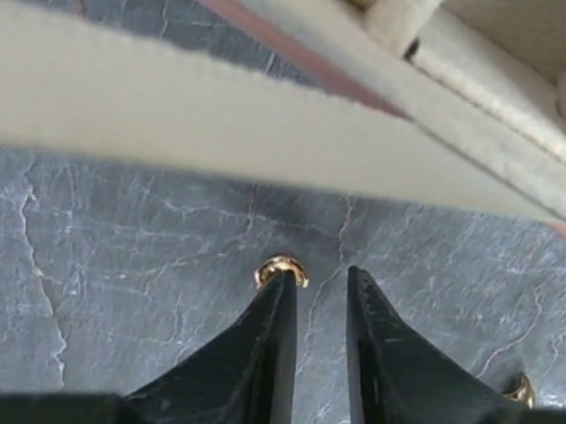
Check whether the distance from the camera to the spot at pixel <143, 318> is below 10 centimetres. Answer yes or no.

no

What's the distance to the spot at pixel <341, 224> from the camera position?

15.0 centimetres

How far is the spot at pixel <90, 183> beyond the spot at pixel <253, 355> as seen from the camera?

5.6 centimetres

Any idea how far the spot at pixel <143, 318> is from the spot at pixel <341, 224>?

6.1 centimetres

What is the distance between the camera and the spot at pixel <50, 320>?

17.4 centimetres

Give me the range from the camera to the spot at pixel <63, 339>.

17.7 centimetres

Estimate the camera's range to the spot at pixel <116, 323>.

17.3 centimetres

